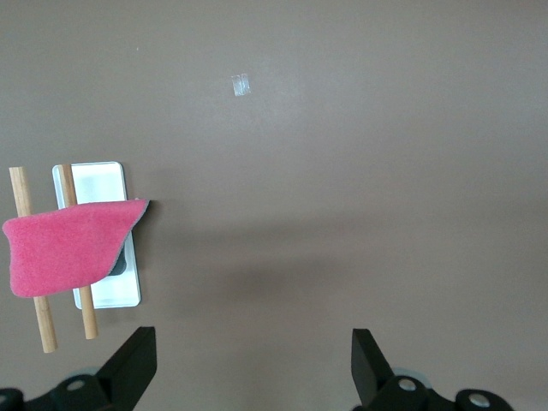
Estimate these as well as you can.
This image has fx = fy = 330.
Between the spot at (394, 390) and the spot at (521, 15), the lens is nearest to the spot at (394, 390).
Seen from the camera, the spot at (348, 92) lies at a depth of 50.1 cm.
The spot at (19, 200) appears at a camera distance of 39.4 cm.
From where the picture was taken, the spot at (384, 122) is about 51.0 cm away.
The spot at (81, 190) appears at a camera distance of 52.2 cm.
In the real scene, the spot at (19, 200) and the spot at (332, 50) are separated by 46.3 cm, point to point.
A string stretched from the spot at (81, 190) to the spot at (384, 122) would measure 48.7 cm.
